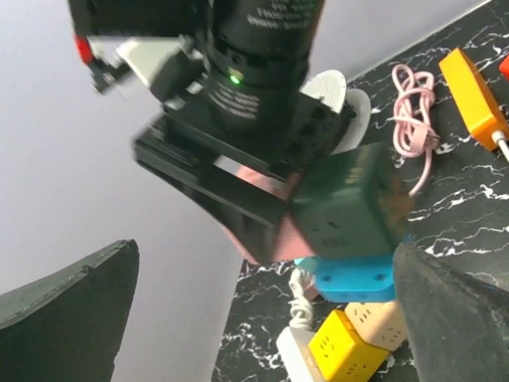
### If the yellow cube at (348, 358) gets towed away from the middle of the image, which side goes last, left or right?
left

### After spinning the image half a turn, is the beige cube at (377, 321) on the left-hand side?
yes

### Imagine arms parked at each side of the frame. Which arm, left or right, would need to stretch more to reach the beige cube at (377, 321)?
left

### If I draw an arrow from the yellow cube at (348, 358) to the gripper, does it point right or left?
left

